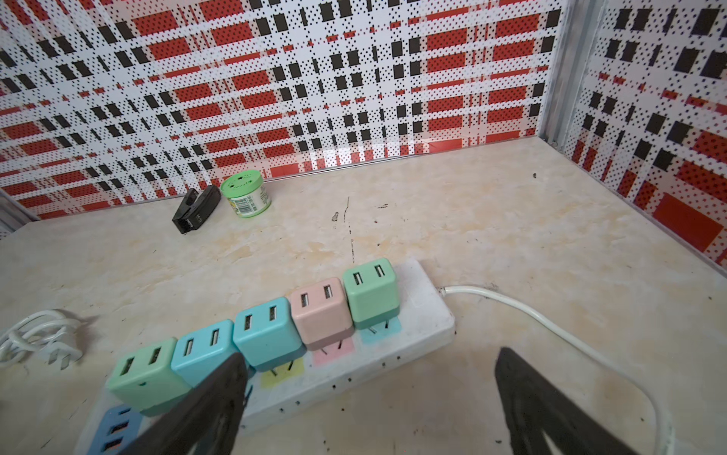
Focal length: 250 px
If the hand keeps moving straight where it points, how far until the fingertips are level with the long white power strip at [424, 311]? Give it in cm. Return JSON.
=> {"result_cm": 10.1}
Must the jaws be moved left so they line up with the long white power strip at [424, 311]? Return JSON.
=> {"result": false}
